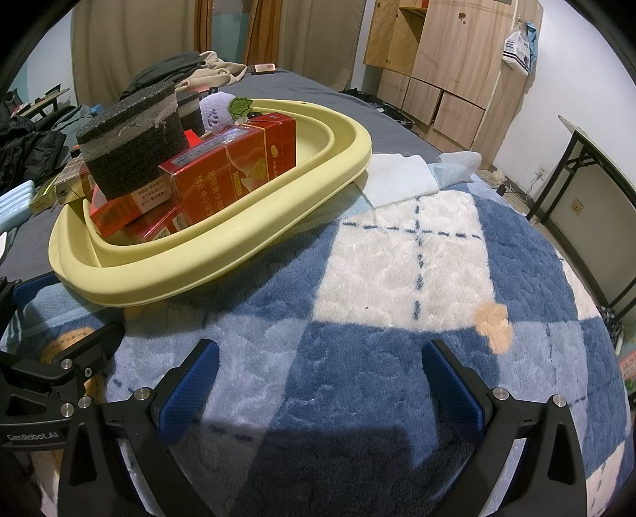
Where along the depth axis is the white cloth near (x=398, y=179), counting from the camera? No need to be exact. Answer: Maybe 21 cm.
The spot at (x=442, y=91) is how far from the camera? No need to be exact. Answer: Close to 118 cm.
Assess if the spot at (x=116, y=329) is at a larger distance from the camera than the spot at (x=240, y=474). Yes or no? Answer: Yes.
Now find how far the white cloth near (x=398, y=179) is from the spot at (x=442, y=91). No need to be exact. Answer: The distance is about 174 cm.
What's the distance between the spot at (x=116, y=329) and the spot at (x=246, y=385)? No need to be exact. Answer: Roughly 9 cm in a straight line.
What distance separates the spot at (x=307, y=312) from the spot at (x=271, y=420)? No need to be exact. Answer: Roughly 6 cm.
